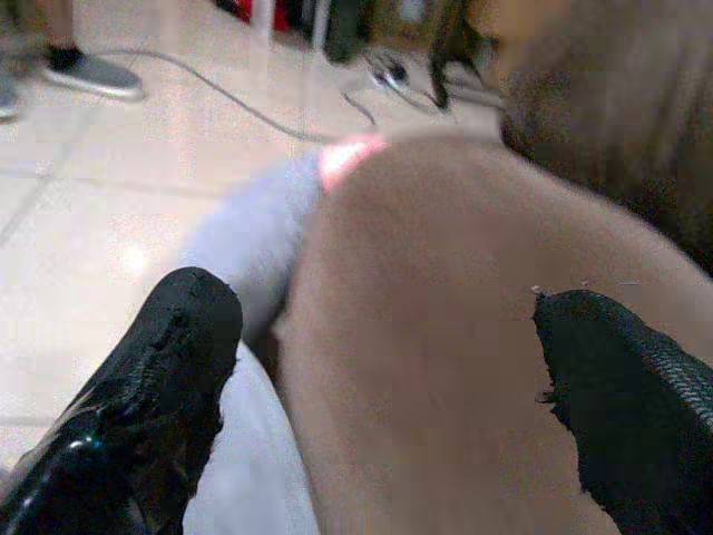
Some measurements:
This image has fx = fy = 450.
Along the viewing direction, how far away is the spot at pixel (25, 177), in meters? 0.986 meters
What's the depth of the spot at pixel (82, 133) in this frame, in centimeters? 114.3 centimeters
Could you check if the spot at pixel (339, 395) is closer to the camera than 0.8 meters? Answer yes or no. yes
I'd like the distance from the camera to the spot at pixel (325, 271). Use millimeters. 425 millimeters
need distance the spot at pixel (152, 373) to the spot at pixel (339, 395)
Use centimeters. 27.4 centimeters
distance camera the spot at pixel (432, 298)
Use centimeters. 38.3 centimeters
